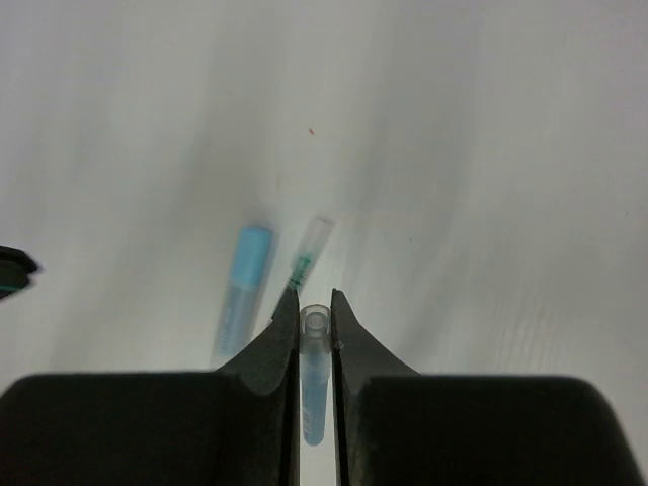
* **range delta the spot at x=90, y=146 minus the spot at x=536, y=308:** 0.129 metres.
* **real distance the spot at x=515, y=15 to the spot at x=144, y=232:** 0.330 metres.
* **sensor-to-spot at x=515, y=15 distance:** 0.257 metres.
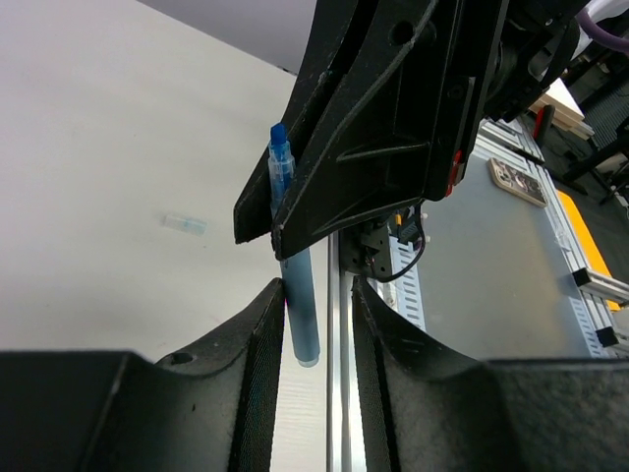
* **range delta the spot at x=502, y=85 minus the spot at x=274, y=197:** 0.087 metres.
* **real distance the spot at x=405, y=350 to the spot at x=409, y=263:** 0.431 metres.
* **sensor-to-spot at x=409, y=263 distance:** 0.504 metres.
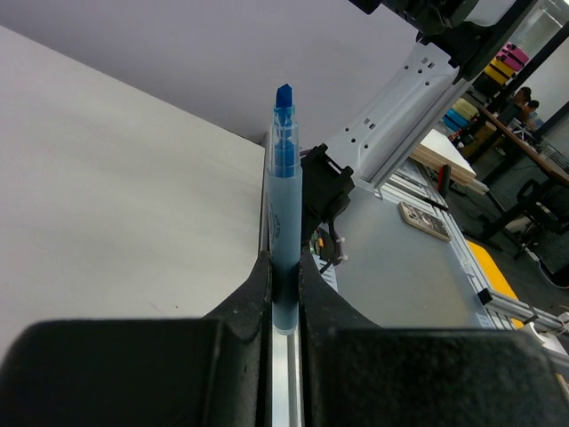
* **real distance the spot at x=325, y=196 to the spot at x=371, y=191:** 0.402 metres.
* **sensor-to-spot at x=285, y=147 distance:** 0.098 metres.
